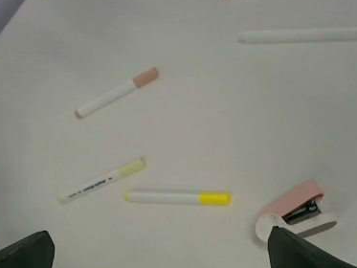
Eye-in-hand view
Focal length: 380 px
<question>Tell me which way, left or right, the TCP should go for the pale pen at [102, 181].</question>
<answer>left</answer>
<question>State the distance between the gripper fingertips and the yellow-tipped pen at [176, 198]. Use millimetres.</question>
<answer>248</answer>
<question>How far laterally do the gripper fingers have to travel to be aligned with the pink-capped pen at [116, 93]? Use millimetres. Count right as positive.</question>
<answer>-65</answer>
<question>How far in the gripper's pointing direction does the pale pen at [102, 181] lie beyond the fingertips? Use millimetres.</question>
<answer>215</answer>
